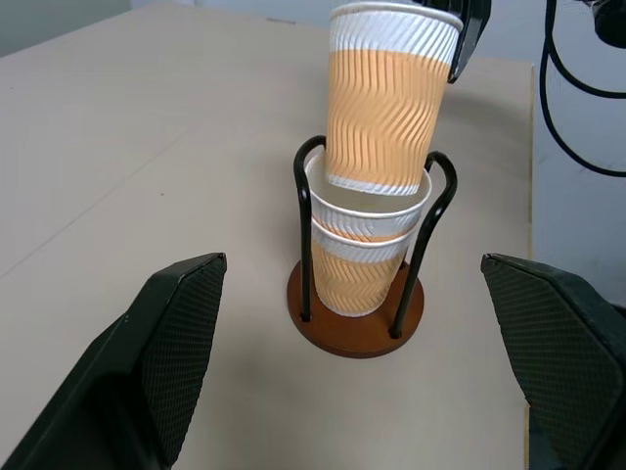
What is the depth value of the point at 179,320?
[1] 2.0 inches
[2] 2.8 inches
[2]
How far does the camera sit from the point at 504,273?
[1] 0.8 inches
[2] 0.4 inches
[3] 1.8 inches
[4] 3.7 inches
[4]
in the picture how much farther away the point at 90,248 is than the point at 374,145
[1] 5.4 inches
[2] 9.4 inches
[3] 1.8 inches
[4] 3.1 inches
[1]
If you stretched a string from the point at 529,307 straight to the point at 175,318, how long would it be?
[1] 1.1 inches
[2] 1.8 inches
[3] 4.6 inches
[4] 2.9 inches
[4]
Please tell me the depth of the point at 529,307 as seen from the camera.
[1] 1.7 inches
[2] 3.2 inches
[2]
